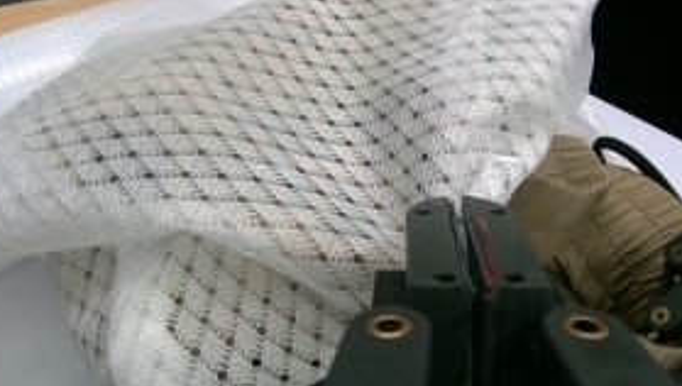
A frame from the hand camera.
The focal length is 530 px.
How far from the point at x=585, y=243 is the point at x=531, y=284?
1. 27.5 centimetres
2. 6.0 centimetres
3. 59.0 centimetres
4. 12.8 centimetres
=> 4
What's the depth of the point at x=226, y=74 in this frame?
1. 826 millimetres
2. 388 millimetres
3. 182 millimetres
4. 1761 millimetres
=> 3
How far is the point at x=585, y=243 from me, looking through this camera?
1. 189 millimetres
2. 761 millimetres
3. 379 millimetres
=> 1
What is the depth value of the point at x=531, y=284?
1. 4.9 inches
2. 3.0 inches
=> 2
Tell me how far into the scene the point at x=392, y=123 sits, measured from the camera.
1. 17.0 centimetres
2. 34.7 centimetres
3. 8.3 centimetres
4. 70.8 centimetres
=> 1
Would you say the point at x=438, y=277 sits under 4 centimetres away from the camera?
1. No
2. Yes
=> 1
